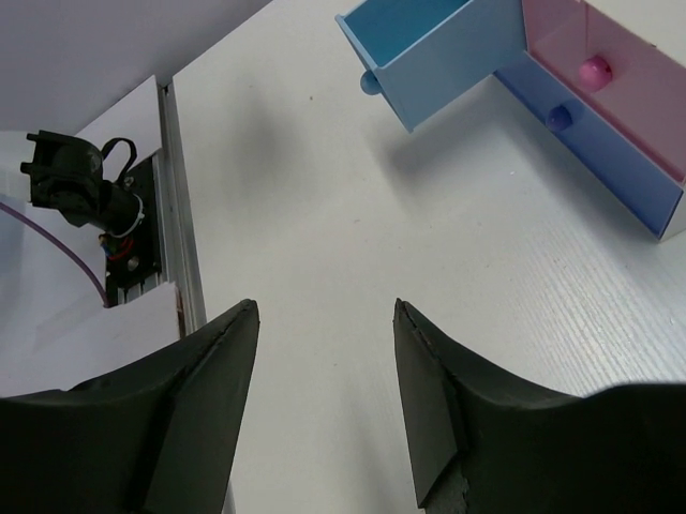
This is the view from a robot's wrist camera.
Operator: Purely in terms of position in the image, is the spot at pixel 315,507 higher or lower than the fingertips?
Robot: Lower.
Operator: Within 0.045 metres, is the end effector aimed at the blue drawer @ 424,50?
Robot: Nope.
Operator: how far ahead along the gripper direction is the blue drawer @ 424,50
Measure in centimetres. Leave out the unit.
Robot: 20.4
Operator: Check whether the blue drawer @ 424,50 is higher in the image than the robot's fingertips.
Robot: Yep.
